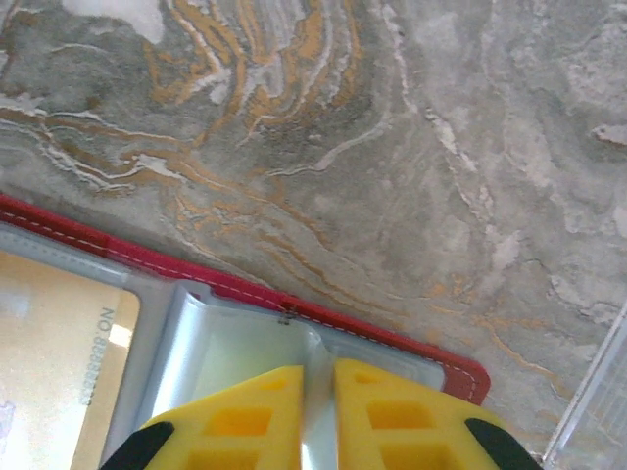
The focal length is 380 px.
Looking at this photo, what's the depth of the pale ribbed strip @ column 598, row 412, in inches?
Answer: Approx. 4.0 in.
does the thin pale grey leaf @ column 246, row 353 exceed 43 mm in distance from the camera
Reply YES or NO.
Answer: YES.
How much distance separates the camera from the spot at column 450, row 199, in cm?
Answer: Approx. 9.0 cm.
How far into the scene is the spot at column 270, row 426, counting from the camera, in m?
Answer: Approx. 0.063 m.
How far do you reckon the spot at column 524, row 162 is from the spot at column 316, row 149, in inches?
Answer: Approx. 1.9 in.
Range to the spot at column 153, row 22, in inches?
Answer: Approx. 3.2 in.
